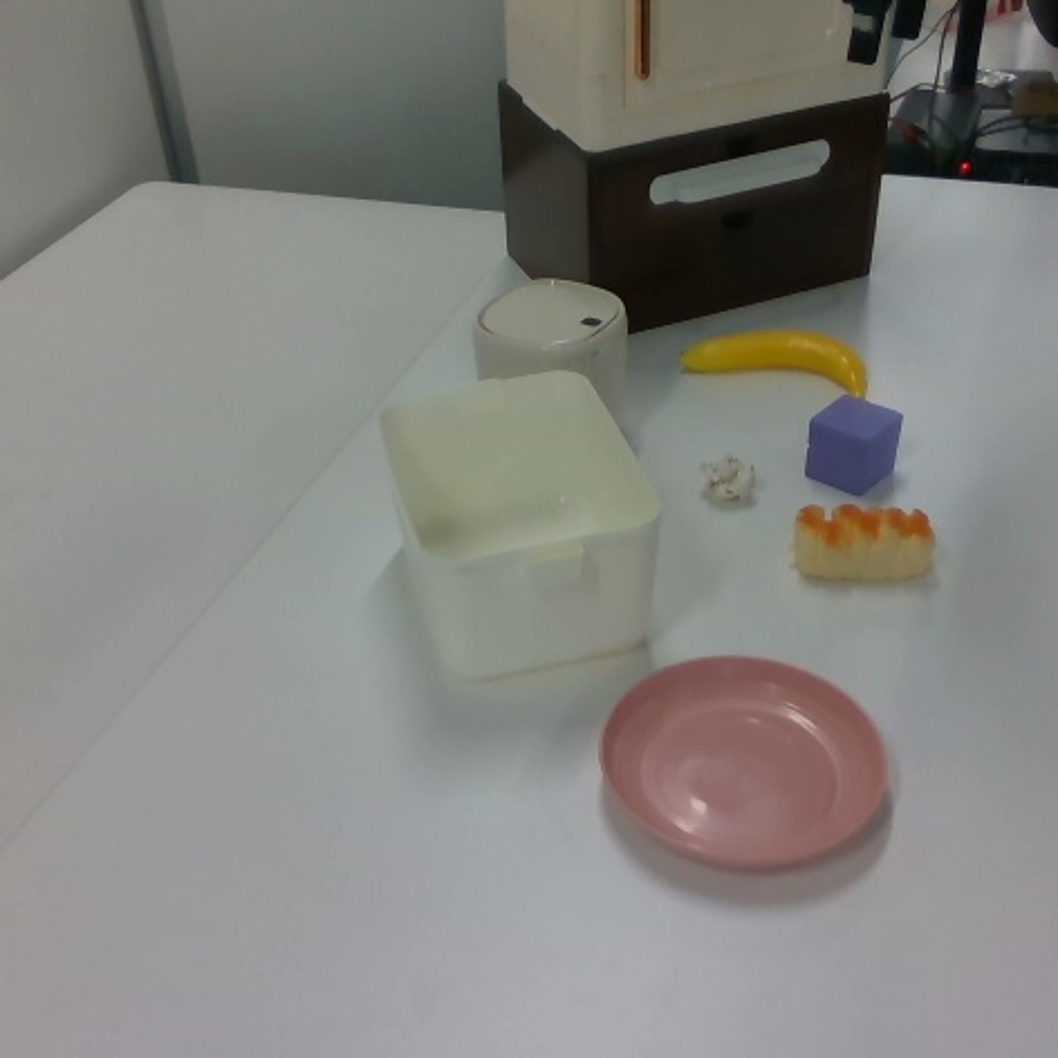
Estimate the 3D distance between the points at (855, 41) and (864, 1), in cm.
3.8
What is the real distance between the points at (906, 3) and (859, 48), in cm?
9.9
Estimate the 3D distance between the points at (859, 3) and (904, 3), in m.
0.12
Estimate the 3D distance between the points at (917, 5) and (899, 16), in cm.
1.7
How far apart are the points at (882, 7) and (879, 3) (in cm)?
1.3
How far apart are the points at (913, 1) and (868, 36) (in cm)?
10.0
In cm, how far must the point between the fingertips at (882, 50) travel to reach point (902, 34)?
4.4
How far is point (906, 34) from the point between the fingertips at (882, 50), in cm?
4.4
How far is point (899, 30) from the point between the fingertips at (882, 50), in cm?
4.5
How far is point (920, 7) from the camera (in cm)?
108.3
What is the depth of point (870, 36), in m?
1.02
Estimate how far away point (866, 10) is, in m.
0.99
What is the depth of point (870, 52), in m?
1.03
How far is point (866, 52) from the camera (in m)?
1.02
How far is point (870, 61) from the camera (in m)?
1.03
